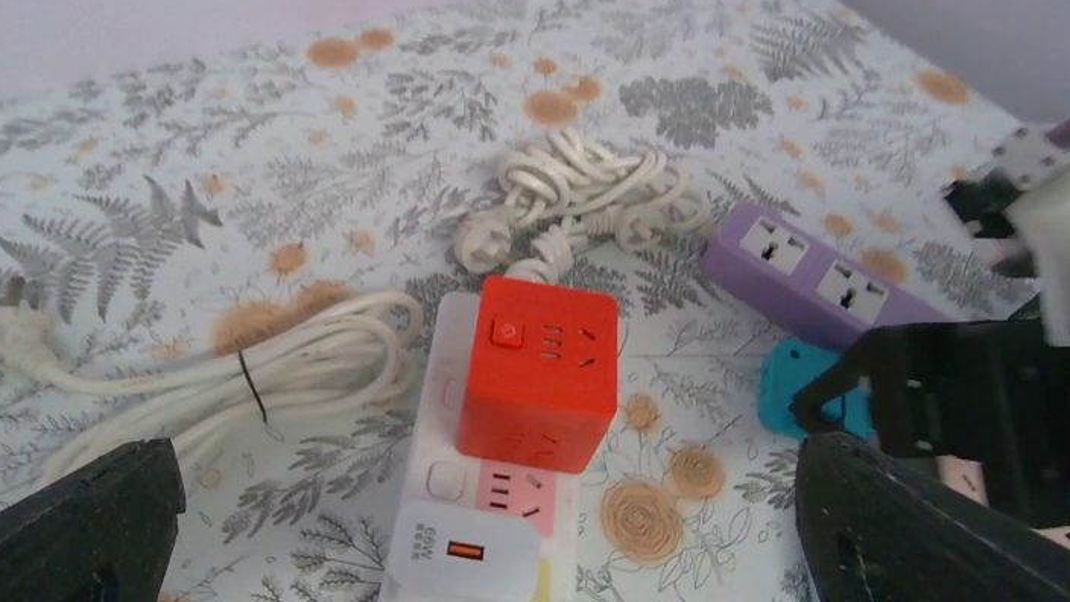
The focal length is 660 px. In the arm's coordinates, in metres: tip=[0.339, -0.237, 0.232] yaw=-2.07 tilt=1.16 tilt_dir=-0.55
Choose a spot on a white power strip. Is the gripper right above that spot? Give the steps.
White power strip: at (452, 555)
Going straight down, the gripper lands: below the image
Error right in the image ≈ 0.005 m
Error up in the image ≈ 0.029 m
Image right, in the arm's axes = (cos(yaw), sin(yaw)) = (cos(-2.07), sin(-2.07)) = (-0.479, -0.878)
Image up, in the arm's axes = (-sin(yaw), cos(yaw)) = (0.878, -0.479)
Move = error right × image right + error up × image up = 0.005 × (-0.479, -0.878) + 0.029 × (0.878, -0.479) = (0.023, -0.018) m
Target = tip + move = (0.339, -0.237) + (0.023, -0.018) = (0.362, -0.255) m
Distance to move = √(0.023² + (-0.018)²) = 0.029 m
Lined up (within 0.02 m)? 0.029 ≥ 0.02, so no
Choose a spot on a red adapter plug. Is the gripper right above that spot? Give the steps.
Red adapter plug: at (537, 412)
Going straight down, the gripper lands: below the image
Error right in the image ≈ 0.037 m
Error up in the image ≈ 0.081 m
Image right, in the arm's axes = (cos(yaw), sin(yaw)) = (cos(-2.07), sin(-2.07)) = (-0.479, -0.878)
Image up, in the arm's axes = (-sin(yaw), cos(yaw)) = (0.878, -0.479)
Move = error right × image right + error up × image up = 0.037 × (-0.479, -0.878) + 0.081 × (0.878, -0.479) = (0.053, -0.071) m
Target = tip + move = (0.339, -0.237) + (0.053, -0.071) = (0.392, -0.308) m
Distance to move = √(0.053² + (-0.071)²) = 0.089 m
Lined up (within 0.02 m)? 0.089 ≥ 0.02, so no
